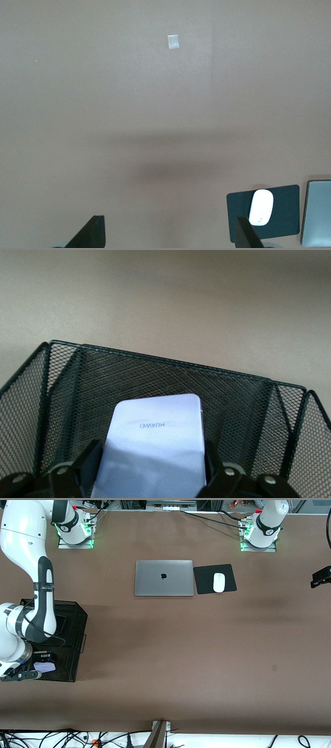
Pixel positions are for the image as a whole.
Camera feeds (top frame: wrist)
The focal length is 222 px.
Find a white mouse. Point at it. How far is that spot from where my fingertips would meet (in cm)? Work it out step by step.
Where the fingertips would meet: at (170, 221), depth ≈ 16.4 cm
White mouse: at (261, 207), depth ≈ 61.1 cm
Forward = object depth - fingertip depth = 61.1 - 16.4 = 44.7 cm
Right of the fingertips ≈ 22.5 cm
Down from the fingertips ≈ 13.1 cm
Distance = sqrt(forward^2 + right^2 + down^2) = sqrt(44.7^2 + 22.5^2 + 13.1^2) = 51.7 cm
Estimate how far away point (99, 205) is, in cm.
61.5
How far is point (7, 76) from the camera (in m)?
0.529
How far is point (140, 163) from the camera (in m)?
0.589
